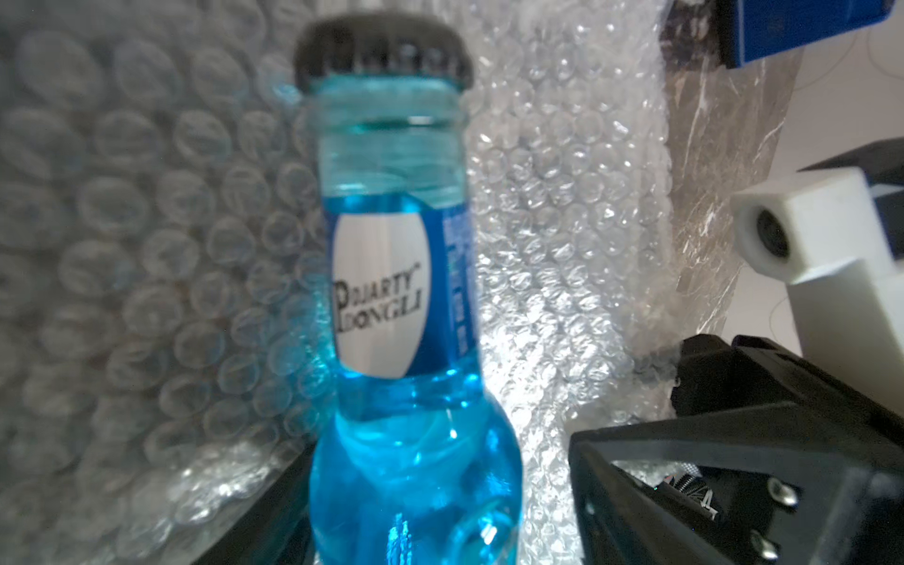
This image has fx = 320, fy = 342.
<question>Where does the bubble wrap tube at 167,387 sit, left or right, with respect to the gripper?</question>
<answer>left</answer>
